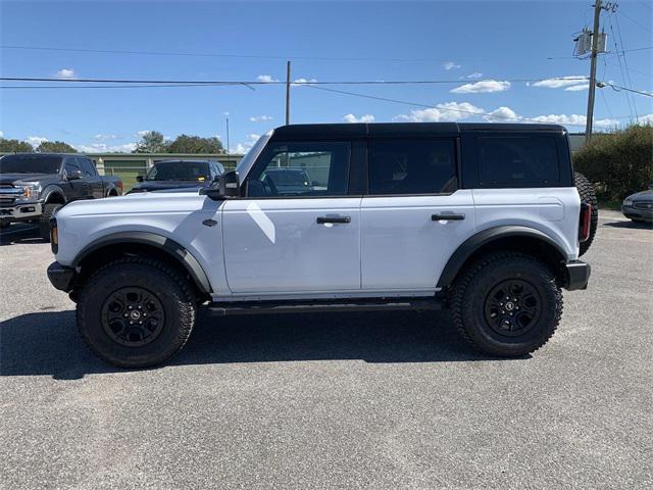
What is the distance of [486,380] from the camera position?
3611 mm

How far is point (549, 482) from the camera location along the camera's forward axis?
2.44 meters

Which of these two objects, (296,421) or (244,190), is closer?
(296,421)

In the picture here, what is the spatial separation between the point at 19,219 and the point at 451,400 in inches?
386

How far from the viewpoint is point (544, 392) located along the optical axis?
11.2 feet

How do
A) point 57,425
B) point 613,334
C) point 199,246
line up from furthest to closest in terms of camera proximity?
point 613,334
point 199,246
point 57,425

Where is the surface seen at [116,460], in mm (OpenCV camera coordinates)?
(-1162, 1196, 2662)

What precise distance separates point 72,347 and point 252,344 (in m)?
1.62

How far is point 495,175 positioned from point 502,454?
223 cm

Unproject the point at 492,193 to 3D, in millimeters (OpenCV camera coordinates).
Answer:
(1360, -423, 3941)

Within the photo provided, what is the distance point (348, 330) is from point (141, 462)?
2.46m

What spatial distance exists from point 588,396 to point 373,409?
1.51 meters

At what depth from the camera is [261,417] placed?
3105 mm

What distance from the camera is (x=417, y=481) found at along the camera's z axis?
96.8 inches

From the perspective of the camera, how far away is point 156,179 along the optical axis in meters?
11.4

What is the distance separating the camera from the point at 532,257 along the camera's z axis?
402cm

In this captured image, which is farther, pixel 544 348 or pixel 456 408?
pixel 544 348

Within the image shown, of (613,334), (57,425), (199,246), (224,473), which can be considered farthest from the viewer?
(613,334)

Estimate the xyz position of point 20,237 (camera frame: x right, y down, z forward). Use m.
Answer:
(-7.15, -0.18, 11.23)

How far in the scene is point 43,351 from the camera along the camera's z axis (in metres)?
4.25

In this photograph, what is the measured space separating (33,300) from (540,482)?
5.82m

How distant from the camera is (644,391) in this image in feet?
11.1
